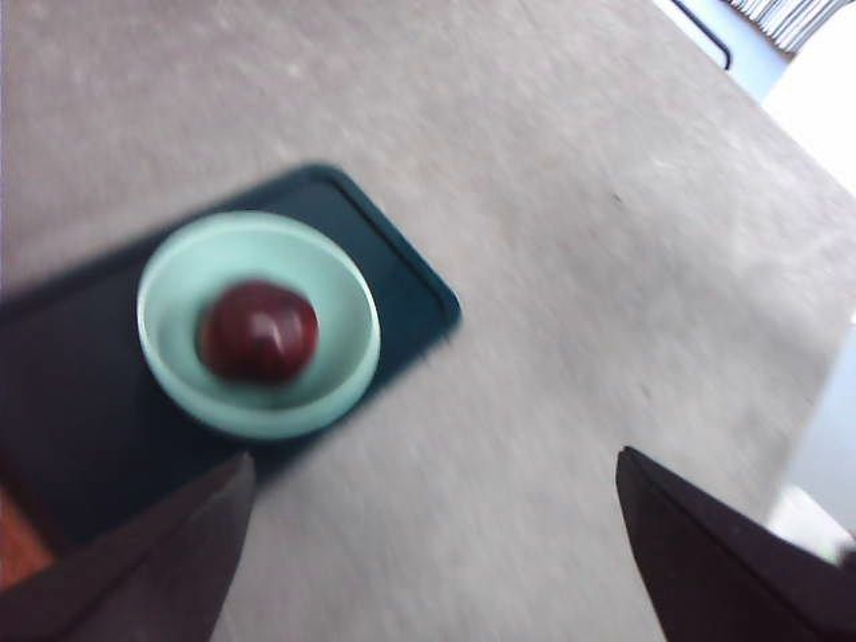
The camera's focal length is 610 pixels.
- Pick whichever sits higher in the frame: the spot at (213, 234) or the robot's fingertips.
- the spot at (213, 234)
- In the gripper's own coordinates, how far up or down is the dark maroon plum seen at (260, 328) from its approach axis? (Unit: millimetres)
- down 44 mm
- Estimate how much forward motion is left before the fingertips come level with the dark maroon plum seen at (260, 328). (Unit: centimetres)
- 19.4 cm
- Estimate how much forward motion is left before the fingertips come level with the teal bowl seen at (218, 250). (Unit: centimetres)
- 23.0 cm
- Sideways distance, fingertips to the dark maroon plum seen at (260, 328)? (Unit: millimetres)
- left 95 mm
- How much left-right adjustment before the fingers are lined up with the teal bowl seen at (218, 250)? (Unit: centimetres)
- left 12.4 cm
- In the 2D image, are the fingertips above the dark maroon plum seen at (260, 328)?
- no
